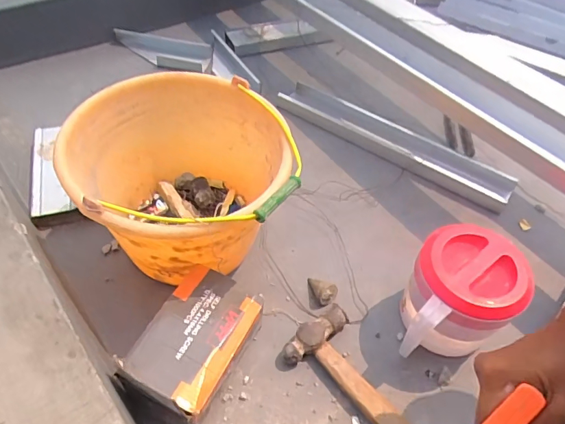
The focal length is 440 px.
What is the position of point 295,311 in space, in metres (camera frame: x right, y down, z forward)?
(0.020, 0.151, 0.670)

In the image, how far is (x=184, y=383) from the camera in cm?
49.7

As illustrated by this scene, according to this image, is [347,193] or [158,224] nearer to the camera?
[158,224]

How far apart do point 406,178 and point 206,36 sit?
0.635 metres

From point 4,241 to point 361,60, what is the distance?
0.739 meters

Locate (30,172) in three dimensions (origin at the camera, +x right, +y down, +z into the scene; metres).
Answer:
(-0.457, -0.071, 0.800)

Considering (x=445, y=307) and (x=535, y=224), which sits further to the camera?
(x=535, y=224)

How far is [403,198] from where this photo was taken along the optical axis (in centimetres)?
82.6

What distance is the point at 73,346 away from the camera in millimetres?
399

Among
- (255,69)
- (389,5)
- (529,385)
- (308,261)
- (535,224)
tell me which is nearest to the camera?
(529,385)

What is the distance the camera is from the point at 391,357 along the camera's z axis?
2.077ft

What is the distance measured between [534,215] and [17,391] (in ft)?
2.777

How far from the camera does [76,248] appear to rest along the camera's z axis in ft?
2.379

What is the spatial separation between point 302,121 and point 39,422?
0.741 m

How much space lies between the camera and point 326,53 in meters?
1.142

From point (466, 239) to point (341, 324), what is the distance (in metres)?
0.213

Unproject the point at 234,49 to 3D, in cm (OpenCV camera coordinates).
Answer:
(-12.3, -41.2, 112.1)

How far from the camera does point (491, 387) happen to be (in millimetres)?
382

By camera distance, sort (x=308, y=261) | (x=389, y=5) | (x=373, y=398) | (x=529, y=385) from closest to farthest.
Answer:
(x=529, y=385), (x=373, y=398), (x=308, y=261), (x=389, y=5)

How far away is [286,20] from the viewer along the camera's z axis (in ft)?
3.866

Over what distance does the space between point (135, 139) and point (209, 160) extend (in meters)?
0.129

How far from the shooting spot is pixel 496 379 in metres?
0.381

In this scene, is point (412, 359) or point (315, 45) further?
point (315, 45)
